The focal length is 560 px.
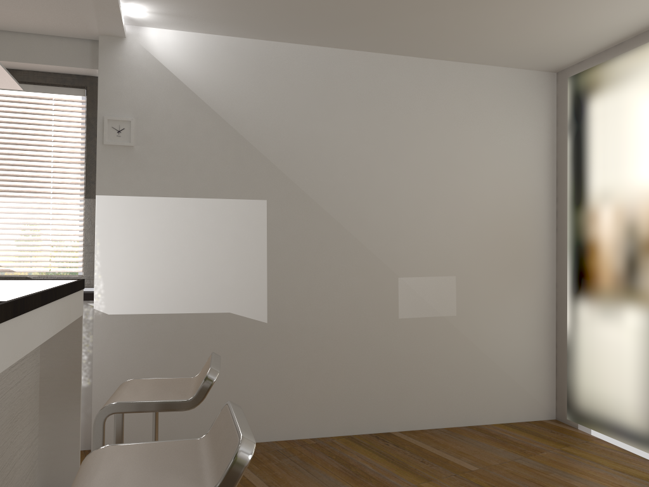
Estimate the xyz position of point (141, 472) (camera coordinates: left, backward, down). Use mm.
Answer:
(452, -1385, 563)

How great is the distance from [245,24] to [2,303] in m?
2.60

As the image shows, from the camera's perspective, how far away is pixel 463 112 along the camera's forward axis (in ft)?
14.0

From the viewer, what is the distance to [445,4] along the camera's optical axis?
10.8ft

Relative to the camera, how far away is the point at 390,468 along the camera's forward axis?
3382 millimetres

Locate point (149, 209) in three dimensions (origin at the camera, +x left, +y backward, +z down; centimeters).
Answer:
(114, -366, -22)

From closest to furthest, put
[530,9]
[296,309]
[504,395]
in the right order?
[530,9]
[296,309]
[504,395]

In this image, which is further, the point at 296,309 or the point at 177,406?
the point at 296,309

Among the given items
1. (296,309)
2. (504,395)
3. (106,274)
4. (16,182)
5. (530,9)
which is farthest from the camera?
(16,182)

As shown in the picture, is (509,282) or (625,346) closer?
(625,346)

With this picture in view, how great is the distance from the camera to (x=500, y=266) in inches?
170

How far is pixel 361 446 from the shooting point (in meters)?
3.77

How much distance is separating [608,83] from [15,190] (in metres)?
4.11

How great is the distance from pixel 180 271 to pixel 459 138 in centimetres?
227

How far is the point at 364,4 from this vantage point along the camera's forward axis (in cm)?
330

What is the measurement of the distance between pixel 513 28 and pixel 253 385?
2905 millimetres

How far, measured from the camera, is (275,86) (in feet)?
12.8

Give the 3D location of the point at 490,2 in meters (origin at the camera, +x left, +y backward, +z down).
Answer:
(-0.96, -3.26, -1.40)

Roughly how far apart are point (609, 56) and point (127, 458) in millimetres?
4002

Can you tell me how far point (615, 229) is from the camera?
12.6ft

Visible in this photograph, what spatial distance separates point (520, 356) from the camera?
4.36 m

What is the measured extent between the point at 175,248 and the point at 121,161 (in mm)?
652

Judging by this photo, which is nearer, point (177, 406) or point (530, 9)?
point (177, 406)
